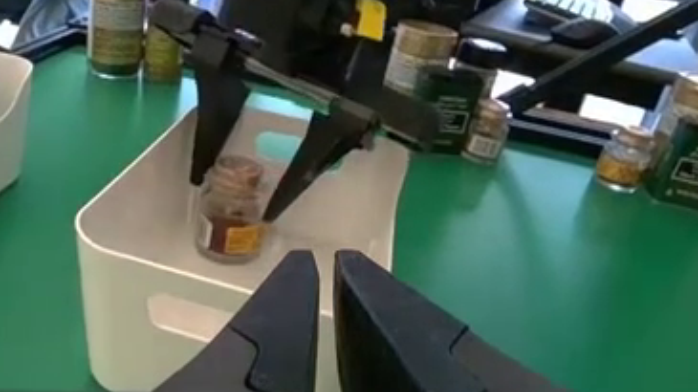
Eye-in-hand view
Is point [192, 320] more than 590 millimetres from where the picture was taken?
A: No
B: Yes
Answer: A: No
Is it point [630, 85] or point [412, 377] that's closer to the camera?
A: point [412, 377]
B: point [630, 85]
Answer: A: point [412, 377]
Between point [4, 373] and point [303, 391], which is at greater depth?
A: point [4, 373]
B: point [303, 391]
Answer: A: point [4, 373]
